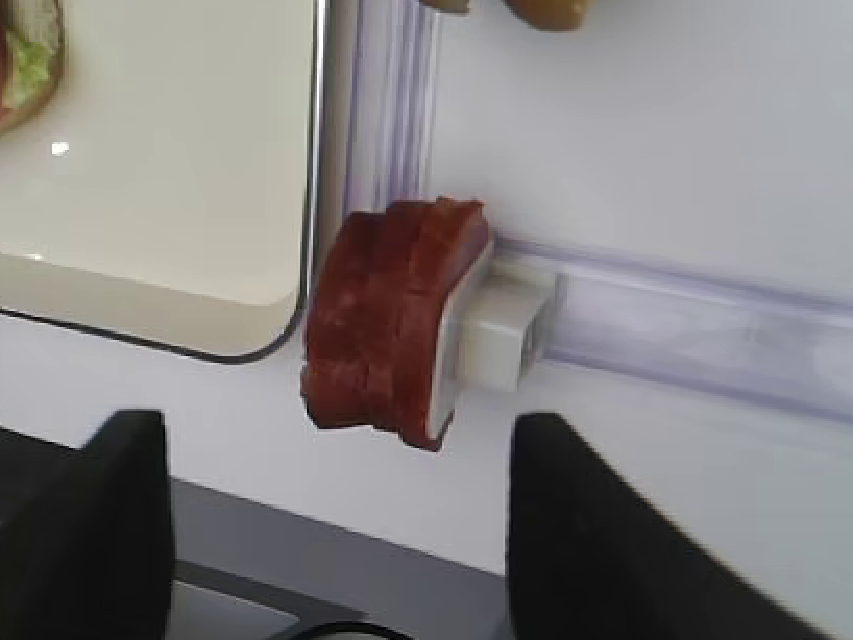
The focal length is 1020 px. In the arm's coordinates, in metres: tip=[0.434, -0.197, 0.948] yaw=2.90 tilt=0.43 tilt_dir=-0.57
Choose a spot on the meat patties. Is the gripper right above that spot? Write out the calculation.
Meat patties: at (388, 315)
Spot straight below the gripper: (596, 187)
Offset right in the picture ≈ -0.037 m
Offset up in the picture ≈ -0.024 m
Picture right, in the arm's axes = (cos(yaw), sin(yaw)) = (cos(2.90), sin(2.90)) = (-0.971, 0.239)
Picture up, in the arm's axes = (-sin(yaw), cos(yaw)) = (-0.239, -0.971)
Move = offset right × picture right + offset up × picture up = -0.037 × (-0.971, 0.239) + (-0.024) × (-0.239, -0.971) = (0.042, 0.014) m
Goal = tip + move = (0.434, -0.197) + (0.042, 0.014) = (0.476, -0.183) m
Length of the move = √(0.042² + 0.014²) = 0.044 m
Lined up (within 0.02 m)? 0.044 ≥ 0.02, so no
